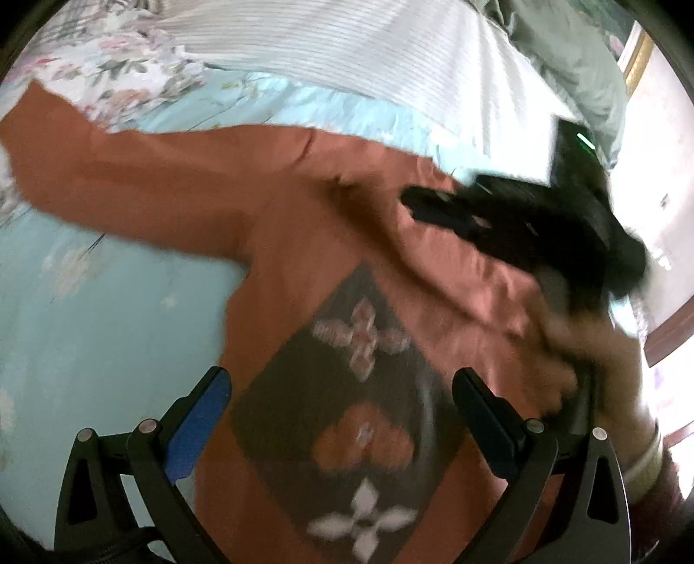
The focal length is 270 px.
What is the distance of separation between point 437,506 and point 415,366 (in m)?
0.11

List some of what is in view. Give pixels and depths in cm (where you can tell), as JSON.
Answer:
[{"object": "sleeve", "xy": [469, 278], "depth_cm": 26.1}, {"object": "pale blue floral sheet", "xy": [100, 330]}]

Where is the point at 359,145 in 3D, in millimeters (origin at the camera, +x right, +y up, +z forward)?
(22, 187, 305)

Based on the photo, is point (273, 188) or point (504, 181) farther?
point (273, 188)

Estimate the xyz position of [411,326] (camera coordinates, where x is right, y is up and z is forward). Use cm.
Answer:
(5.7, -2.8, 21.2)

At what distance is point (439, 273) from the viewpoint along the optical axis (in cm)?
24.7

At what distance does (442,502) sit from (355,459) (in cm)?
7.9

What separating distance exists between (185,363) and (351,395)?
11.1cm

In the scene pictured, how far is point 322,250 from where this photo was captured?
0.21 m

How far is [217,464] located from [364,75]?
536 millimetres

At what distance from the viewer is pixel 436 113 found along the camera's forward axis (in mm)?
399

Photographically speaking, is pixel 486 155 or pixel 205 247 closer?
pixel 205 247

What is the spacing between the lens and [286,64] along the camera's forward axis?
33.1 centimetres

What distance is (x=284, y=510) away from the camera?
4.50 inches

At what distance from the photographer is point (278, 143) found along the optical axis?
10.27 inches

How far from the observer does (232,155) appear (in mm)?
240

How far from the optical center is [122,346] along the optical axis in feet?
0.43

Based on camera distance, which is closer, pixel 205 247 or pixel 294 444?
pixel 294 444
